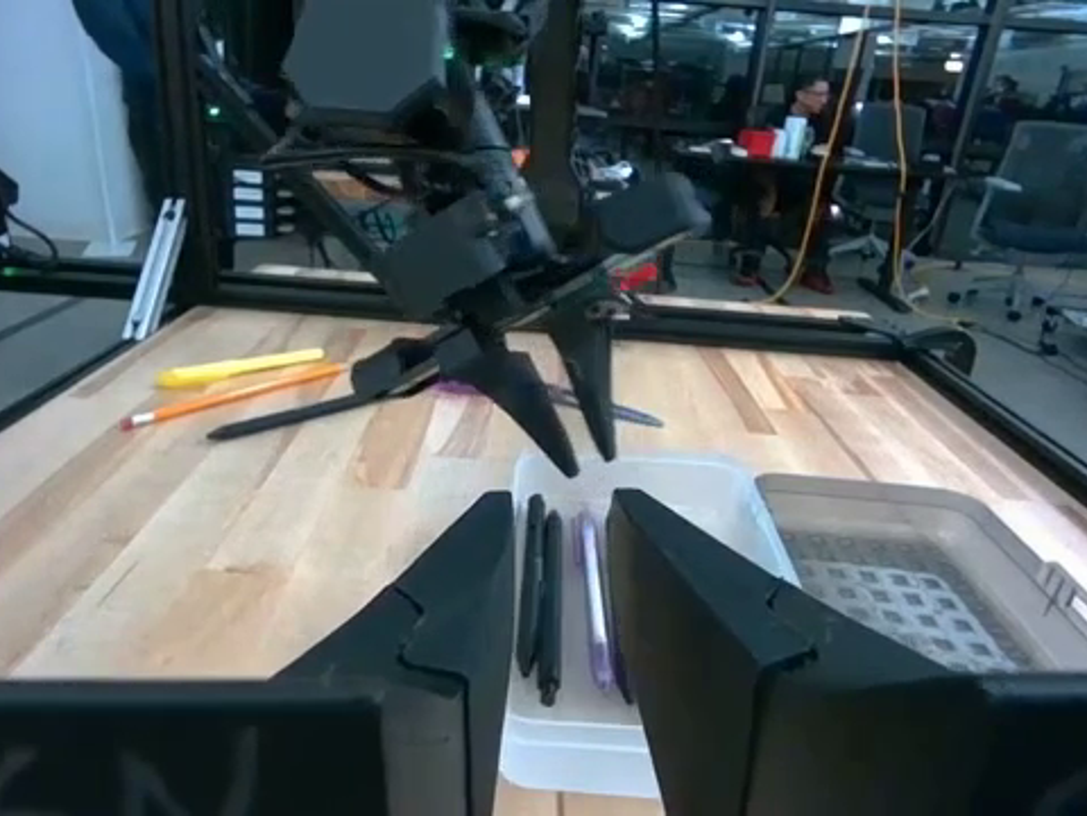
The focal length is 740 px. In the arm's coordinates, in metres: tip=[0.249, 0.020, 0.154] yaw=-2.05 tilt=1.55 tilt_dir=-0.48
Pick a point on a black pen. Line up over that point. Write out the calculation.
Black pen: pixel (535, 576)
Going straight down, the gripper lands: below the image
Gap right in the image: about 0.008 m
Gap up in the image: about 0.215 m
Image right, in the arm's axes = (cos(yaw), sin(yaw)) = (cos(-2.05), sin(-2.05)) = (-0.461, -0.887)
Image up, in the arm's axes = (-sin(yaw), cos(yaw)) = (0.887, -0.461)
Move = gap right * image right + gap up * image up = 0.008 * (-0.461, -0.887) + 0.215 * (0.887, -0.461) = (0.187, -0.106) m
Goal = tip + move = (0.249, 0.020) + (0.187, -0.106) = (0.436, -0.086) m
Length of the move = sqrt(0.187^2 + (-0.106)^2) = 0.215 m
Lined up before the move (within 0.02 m)? 0.215 >= 0.02, so no
